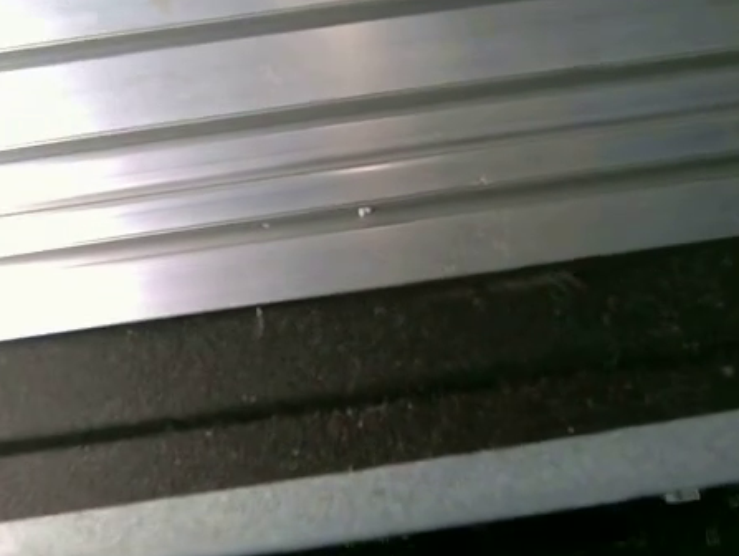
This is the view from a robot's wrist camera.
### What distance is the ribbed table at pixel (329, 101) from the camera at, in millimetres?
roughly 238 millimetres

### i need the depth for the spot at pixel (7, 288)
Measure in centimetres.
roughly 22.9 centimetres

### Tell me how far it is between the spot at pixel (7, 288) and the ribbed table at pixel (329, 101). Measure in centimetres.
roughly 13.3 centimetres

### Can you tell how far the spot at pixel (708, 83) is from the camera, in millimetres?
roughly 239 millimetres

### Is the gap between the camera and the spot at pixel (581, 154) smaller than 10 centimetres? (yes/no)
no

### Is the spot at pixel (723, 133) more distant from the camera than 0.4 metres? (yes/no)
no

